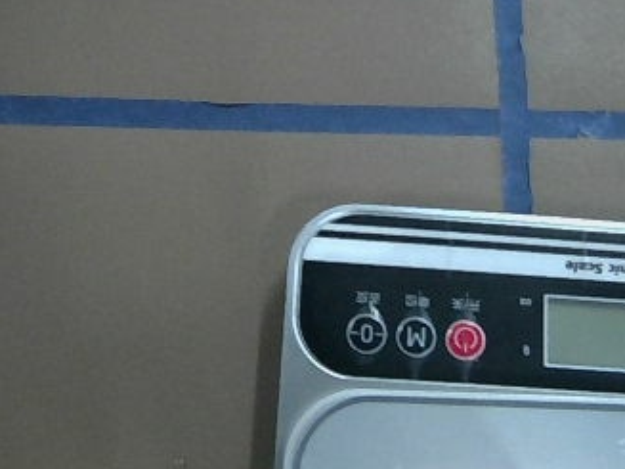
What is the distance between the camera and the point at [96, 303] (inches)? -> 11.0 inches
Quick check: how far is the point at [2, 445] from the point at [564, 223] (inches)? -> 7.1 inches
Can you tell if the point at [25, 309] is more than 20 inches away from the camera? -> nope
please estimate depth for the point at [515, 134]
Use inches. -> 11.6 inches
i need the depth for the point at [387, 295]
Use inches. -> 10.3 inches
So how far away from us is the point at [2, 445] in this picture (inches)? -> 10.6 inches
